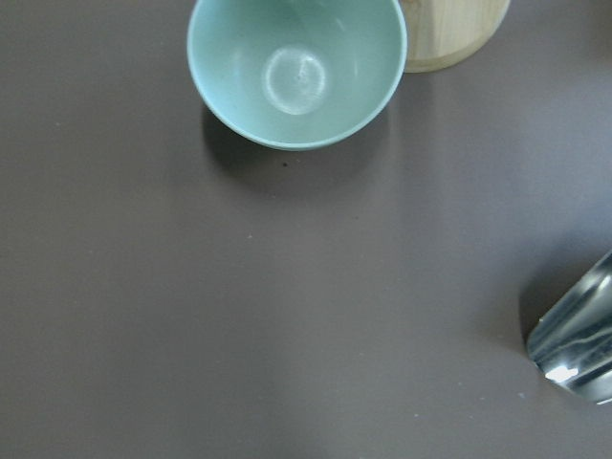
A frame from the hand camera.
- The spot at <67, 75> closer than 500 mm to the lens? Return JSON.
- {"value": true}
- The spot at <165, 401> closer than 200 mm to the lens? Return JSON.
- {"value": false}
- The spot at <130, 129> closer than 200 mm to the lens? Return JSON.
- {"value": false}
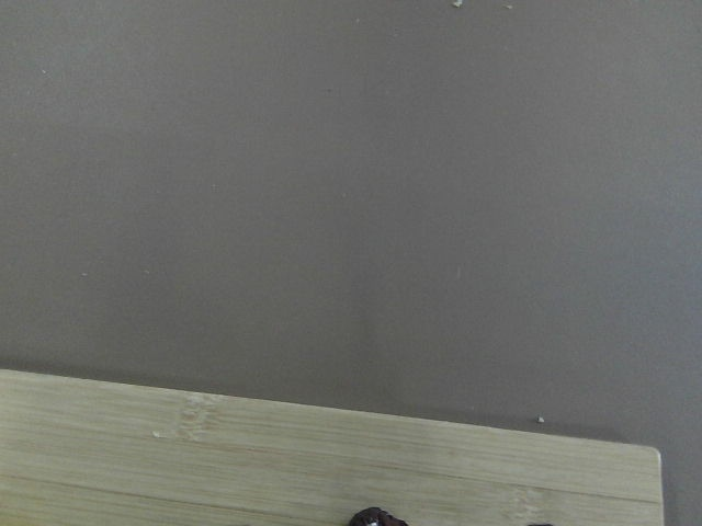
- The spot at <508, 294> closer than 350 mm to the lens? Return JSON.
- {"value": true}
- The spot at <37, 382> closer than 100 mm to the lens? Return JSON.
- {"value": false}
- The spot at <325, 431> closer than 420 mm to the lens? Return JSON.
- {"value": true}
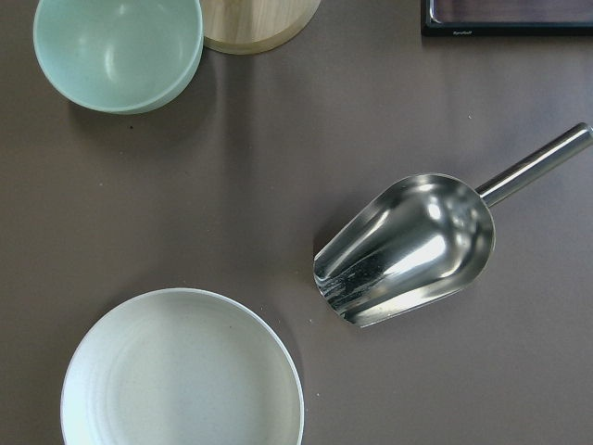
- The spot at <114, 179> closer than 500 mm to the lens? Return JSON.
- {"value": true}
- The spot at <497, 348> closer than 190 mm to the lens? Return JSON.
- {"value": false}
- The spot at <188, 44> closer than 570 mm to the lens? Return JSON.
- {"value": true}
